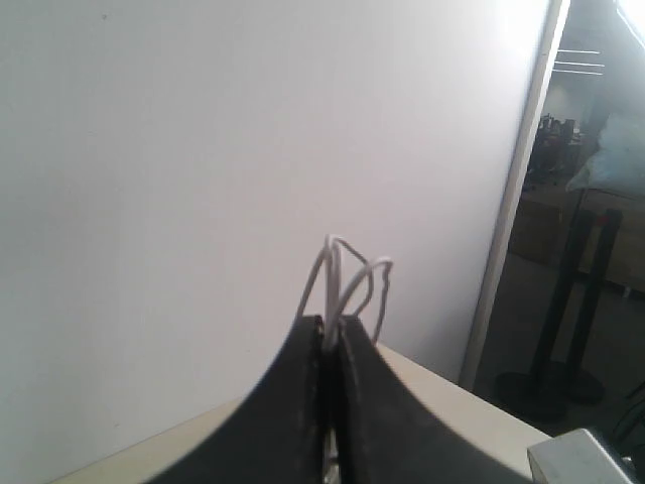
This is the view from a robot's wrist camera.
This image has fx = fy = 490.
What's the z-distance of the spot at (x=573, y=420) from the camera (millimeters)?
2235 mm
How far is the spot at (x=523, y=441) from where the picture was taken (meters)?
0.812 m
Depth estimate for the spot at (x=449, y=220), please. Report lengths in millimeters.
1186 mm
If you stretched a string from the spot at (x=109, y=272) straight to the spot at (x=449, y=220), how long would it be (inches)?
32.4 in
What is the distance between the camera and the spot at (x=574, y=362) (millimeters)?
2504 mm
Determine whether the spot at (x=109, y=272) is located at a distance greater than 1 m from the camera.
No
